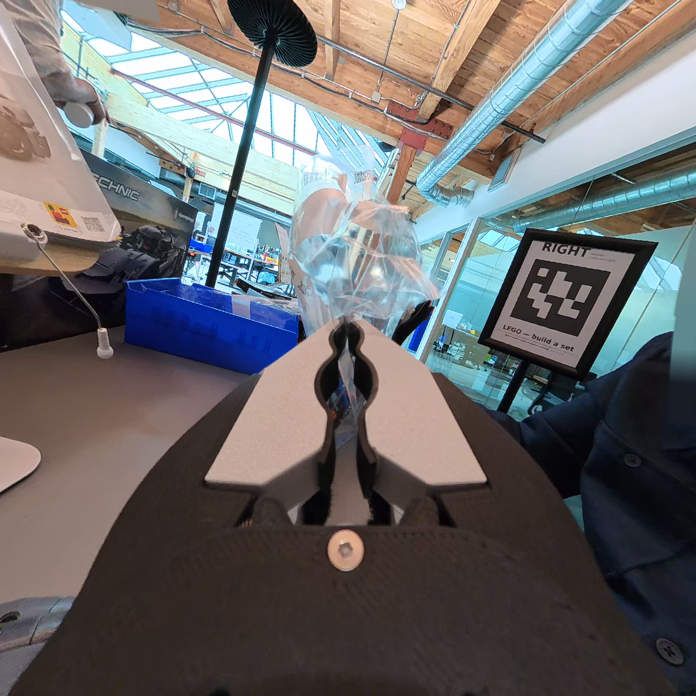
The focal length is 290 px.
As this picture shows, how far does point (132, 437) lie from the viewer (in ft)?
0.960

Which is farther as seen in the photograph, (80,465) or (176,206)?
(176,206)

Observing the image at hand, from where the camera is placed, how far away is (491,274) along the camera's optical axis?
135.69 inches

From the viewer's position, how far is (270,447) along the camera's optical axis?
0.071m

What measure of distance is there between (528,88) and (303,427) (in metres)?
2.985

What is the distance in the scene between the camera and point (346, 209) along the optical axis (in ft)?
0.485

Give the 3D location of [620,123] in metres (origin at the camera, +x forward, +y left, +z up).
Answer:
(2.167, -2.024, 1.666)

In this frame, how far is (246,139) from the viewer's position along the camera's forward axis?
4.645 ft

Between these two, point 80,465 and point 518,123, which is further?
point 518,123

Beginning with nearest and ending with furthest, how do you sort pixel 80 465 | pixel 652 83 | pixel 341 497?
1. pixel 80 465
2. pixel 341 497
3. pixel 652 83

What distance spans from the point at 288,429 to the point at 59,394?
381 millimetres

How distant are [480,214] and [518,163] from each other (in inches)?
27.77

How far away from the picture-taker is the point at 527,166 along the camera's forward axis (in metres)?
3.239

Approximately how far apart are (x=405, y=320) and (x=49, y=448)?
315 mm

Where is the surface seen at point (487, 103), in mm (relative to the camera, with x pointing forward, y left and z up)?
(2376, -1137, 1993)

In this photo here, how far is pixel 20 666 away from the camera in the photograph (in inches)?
4.09

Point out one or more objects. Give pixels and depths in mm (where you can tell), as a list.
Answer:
- black pole (244, 150): 1427 mm
- grey table (86, 410): 306 mm
- blue bin (211, 327): 495 mm
- clear plastic bag (354, 260)
- framed marker sign (564, 301): 683 mm
- stand (78, 257): 230 mm

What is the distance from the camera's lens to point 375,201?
0.491ft
